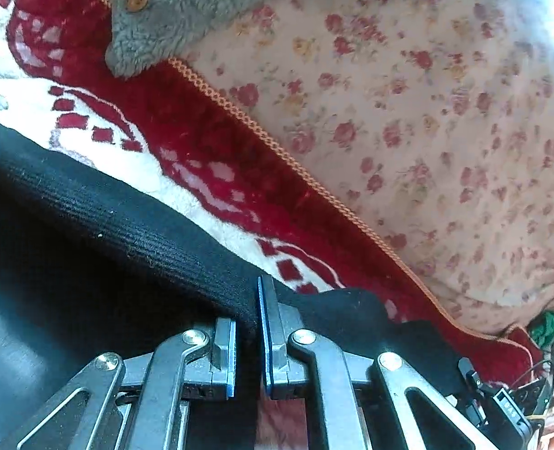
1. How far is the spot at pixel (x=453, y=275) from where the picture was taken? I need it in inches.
15.0 in, roughly.
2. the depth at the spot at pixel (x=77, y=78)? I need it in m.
It's 0.209 m away.
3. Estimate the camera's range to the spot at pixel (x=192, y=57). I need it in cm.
25.0 cm, roughly.
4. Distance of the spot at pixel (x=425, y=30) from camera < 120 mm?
nope
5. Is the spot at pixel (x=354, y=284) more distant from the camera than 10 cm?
yep
